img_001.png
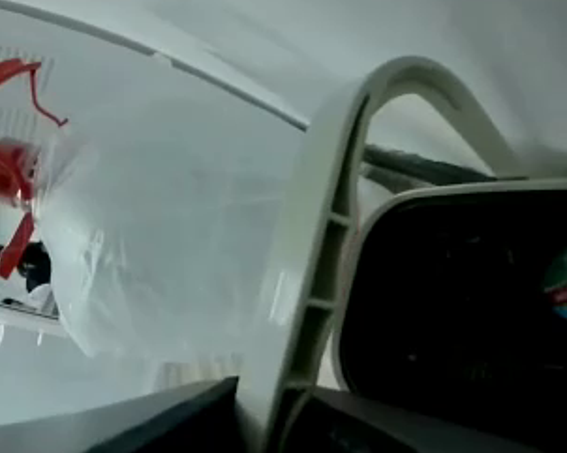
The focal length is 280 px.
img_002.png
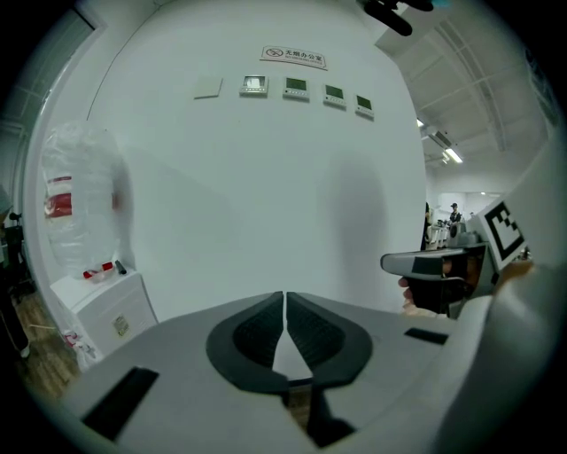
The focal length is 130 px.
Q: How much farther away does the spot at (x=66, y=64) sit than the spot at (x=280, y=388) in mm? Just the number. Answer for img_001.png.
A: 231
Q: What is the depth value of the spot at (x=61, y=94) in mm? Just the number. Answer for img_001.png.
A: 316
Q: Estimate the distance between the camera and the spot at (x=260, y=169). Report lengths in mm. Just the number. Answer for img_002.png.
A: 353
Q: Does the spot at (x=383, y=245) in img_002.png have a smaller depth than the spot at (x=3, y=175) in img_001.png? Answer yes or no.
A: no
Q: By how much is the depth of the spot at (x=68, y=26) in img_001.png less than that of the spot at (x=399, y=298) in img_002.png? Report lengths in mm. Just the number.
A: 231
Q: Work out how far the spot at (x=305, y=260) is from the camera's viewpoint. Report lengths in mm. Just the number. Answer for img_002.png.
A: 406
